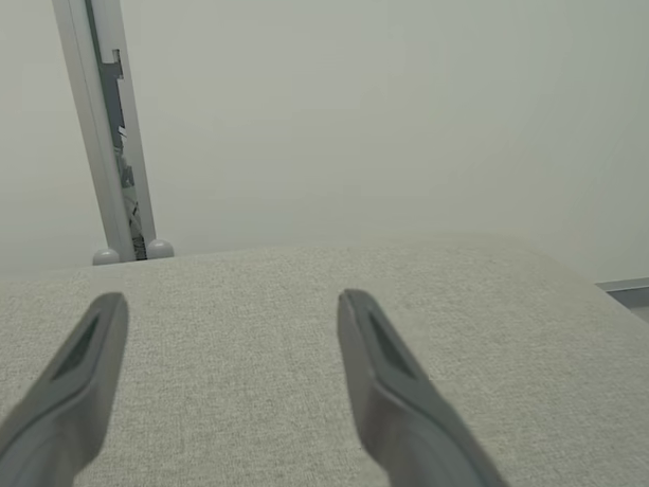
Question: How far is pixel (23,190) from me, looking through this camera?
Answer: 24.7 in

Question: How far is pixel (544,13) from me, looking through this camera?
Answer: 28.7 in

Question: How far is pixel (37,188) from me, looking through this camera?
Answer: 25.0 in

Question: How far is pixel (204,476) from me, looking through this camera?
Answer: 9.0 in

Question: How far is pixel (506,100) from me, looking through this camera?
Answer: 30.2 in

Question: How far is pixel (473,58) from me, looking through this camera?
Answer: 28.7 in

